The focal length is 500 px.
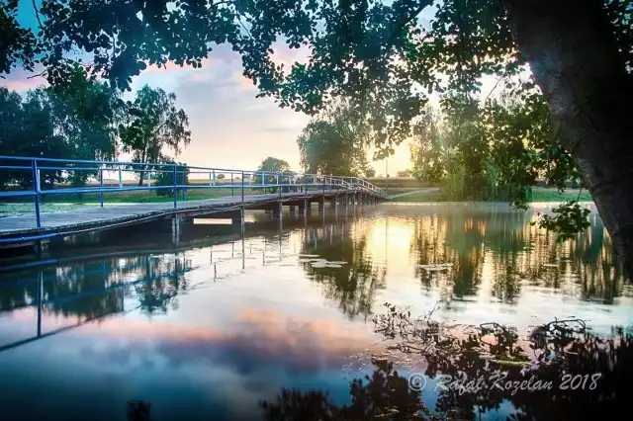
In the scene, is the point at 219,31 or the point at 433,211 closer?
the point at 219,31

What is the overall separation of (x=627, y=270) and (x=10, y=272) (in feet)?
26.8

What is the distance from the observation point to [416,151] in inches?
468

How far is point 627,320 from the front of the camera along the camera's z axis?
16.9ft

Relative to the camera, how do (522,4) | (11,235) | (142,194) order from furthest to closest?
(142,194) → (11,235) → (522,4)

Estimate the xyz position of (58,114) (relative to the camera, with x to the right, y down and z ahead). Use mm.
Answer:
(-23567, -8821, 45594)

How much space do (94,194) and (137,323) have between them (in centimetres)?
4687

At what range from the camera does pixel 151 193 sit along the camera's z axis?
4012cm

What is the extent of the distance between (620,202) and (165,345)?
3608 mm

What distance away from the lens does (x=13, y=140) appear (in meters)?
37.0

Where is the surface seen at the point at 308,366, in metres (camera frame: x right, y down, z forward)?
(-0.07, 1.21, 3.88)

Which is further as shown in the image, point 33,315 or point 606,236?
point 606,236

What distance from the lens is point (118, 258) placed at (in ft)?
31.8

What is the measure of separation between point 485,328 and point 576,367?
1.14m

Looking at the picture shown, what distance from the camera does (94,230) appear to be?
9562 millimetres

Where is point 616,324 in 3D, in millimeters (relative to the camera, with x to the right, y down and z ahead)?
(3006, 1144, 4992)

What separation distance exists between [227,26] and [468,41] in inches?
126

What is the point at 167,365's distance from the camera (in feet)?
12.7

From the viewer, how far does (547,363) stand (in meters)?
3.79

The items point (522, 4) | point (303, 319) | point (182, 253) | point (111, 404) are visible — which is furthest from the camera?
point (182, 253)

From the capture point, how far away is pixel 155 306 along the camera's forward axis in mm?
5762

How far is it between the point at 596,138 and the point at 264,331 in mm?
3408

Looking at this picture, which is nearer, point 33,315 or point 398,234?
point 33,315
